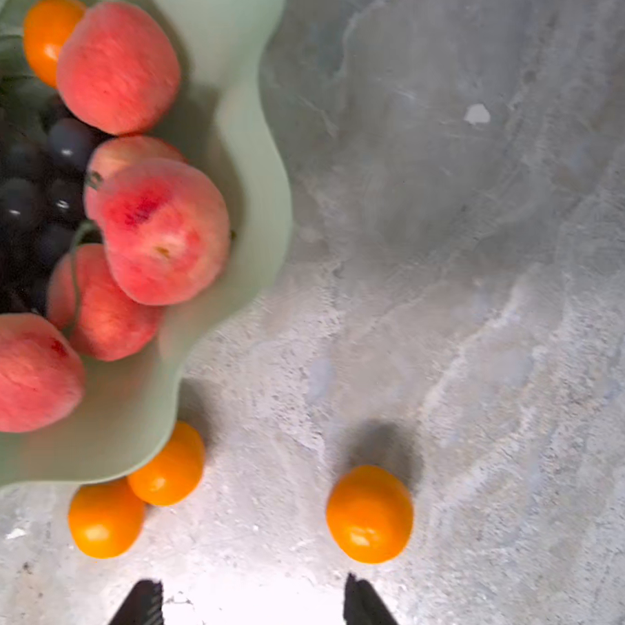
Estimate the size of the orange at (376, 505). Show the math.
Actual size ≈ 3.1 cm
Opposite edges: (347, 553), (394, 476)
Apparent size = sqrt((394 - 347)^2 + (553 - 476)^2) = 90 px
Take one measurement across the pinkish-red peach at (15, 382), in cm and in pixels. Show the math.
Actual size ≈ 3.5 cm
Opposite edges: (12, 314), (18, 432)
Apparent size = sqrt((18 - 12)^2 + (432 - 314)^2) = 118 px
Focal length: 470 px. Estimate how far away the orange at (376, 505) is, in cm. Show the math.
Depth = focal length * actual size / apparent size = 470 * 3.1 / 90 = 16.2 cm
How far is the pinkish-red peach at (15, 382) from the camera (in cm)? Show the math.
Depth = focal length * actual size / apparent size = 470 * 3.5 / 118 = 13.9 cm
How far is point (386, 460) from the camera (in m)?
0.190
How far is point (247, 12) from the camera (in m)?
0.139
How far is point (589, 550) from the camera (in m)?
0.173
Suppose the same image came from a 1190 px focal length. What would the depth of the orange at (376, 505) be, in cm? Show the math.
Depth = focal length * actual size / apparent size = 1190 * 3.1 / 90 = 41.0 cm
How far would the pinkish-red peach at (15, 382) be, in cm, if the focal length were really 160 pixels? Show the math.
Depth = focal length * actual size / apparent size = 160 * 3.5 / 118 = 4.7 cm
